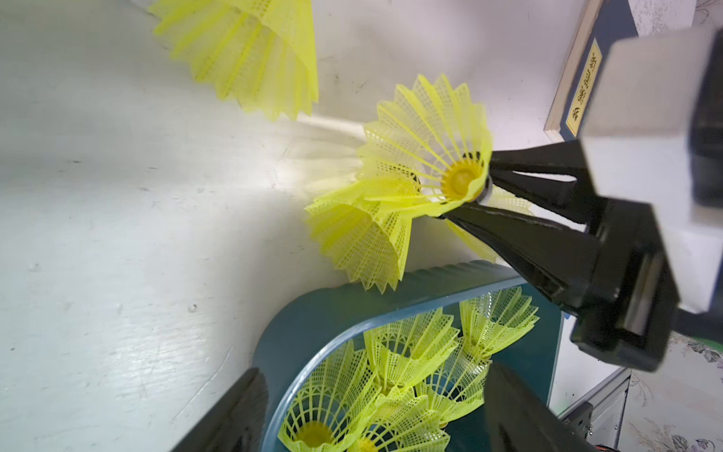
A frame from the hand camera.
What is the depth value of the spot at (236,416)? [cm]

8.2 cm

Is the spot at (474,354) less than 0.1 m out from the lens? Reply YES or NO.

NO

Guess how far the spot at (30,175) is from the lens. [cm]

12.4 cm

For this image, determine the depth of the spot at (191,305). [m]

0.165 m

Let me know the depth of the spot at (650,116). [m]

0.062 m

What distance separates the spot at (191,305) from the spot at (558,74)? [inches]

13.9 in

